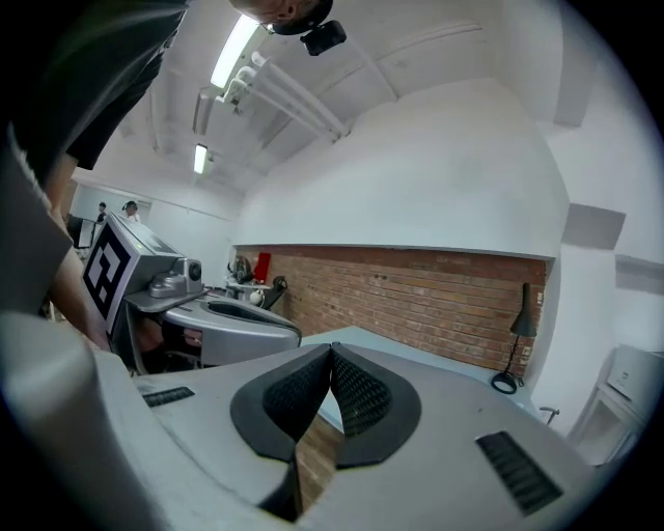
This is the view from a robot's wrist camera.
The straight-line distance between the red brick wall at (415, 296) and the surface at (442, 222) is 19.8 inches.
Of the surface at (334, 281) and the surface at (415, 338), the camera is farther from the surface at (334, 281).
In camera coordinates, the red brick wall at (415, 296) has a depth of 38.6 inches.
As the crow flies, the surface at (334, 281) to the surface at (303, 355) is 54.8 inches.
In this image, the depth of the surface at (442, 222) is roughly 31.5 inches.
Along the camera's viewing axis, the surface at (438, 253) is 36.0 inches out.
